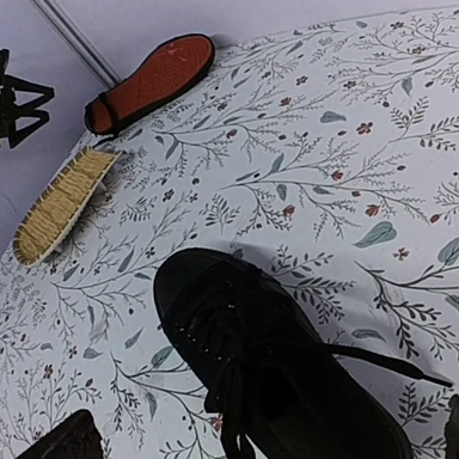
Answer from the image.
Right or left? Which way must the floral cloth at (432,171) be moved for it to appear horizontally centred in the photo?
(A) right (B) left
(B) left
Considering only the image's vertical axis, to reach the floral cloth at (432,171), which way does the shoe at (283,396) need to move?
(A) up (B) down
(A) up
The floral cloth at (432,171): which way does the shoe have to move to get there, right or left?
(A) left (B) right
(B) right
Picture the gripper moving 17 centimetres forward the way it points: would its fingertips end up short of the floral cloth at (432,171)?
(A) Yes (B) No
(A) Yes
